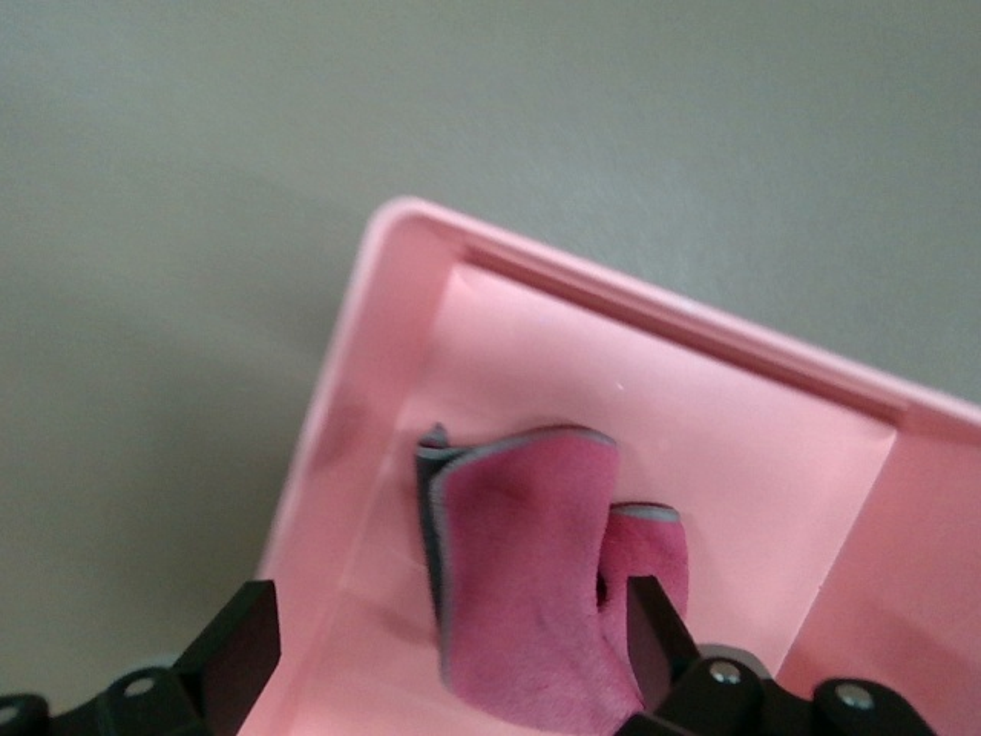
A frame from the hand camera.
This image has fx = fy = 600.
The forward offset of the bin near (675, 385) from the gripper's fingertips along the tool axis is 4.8 inches.
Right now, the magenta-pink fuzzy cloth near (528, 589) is 4.8 inches from the gripper tips.
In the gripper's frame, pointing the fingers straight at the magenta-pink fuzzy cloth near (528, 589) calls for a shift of 1.1 inches to the right and 2.1 inches down.
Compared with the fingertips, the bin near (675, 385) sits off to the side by 3.9 inches to the right.
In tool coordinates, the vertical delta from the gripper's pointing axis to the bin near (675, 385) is 1.5 inches up.
